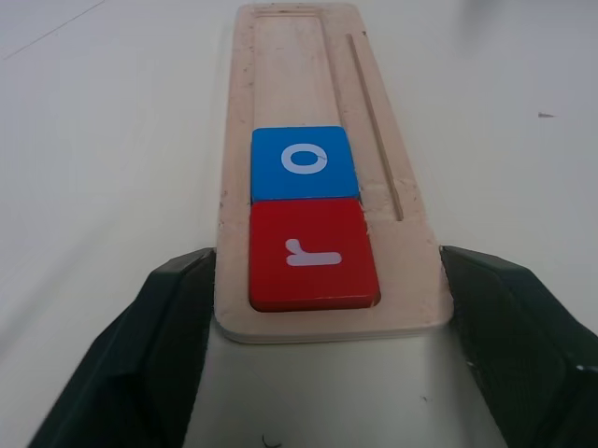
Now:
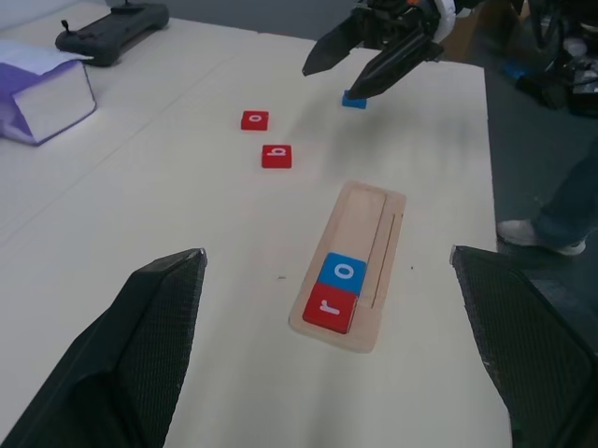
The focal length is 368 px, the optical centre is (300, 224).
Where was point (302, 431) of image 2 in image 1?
out of view
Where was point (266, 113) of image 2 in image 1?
out of view
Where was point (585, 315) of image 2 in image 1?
on the gripper
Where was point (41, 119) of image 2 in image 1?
out of view
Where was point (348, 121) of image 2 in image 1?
out of view
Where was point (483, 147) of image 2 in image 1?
out of view
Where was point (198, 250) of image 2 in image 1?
on the gripper
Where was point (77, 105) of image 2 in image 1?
out of view
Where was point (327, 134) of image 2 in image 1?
out of view
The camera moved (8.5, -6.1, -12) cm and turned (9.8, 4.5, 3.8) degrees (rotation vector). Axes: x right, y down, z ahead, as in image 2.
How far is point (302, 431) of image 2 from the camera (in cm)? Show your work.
In image 1: out of view, so can't triangulate
Depth by eye: about 21.2 cm
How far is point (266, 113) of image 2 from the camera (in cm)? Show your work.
In image 1: out of view, so can't triangulate
Depth by eye: about 46.5 cm
